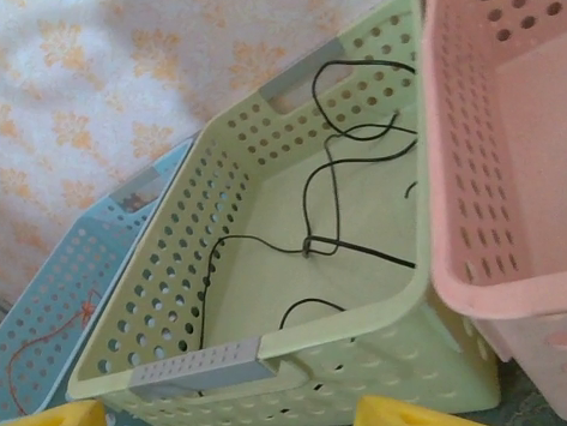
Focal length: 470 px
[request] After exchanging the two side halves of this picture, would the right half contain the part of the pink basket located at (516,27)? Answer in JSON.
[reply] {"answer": "no"}
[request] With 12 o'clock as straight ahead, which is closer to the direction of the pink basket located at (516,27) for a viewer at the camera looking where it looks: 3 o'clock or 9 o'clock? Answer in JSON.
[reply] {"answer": "3 o'clock"}
